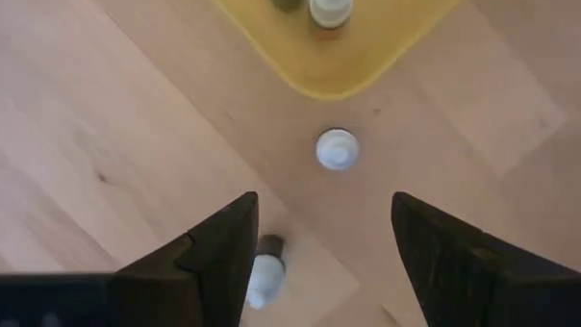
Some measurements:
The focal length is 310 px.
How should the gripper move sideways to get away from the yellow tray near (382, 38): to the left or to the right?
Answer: left
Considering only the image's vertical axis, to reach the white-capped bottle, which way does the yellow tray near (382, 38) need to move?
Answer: down
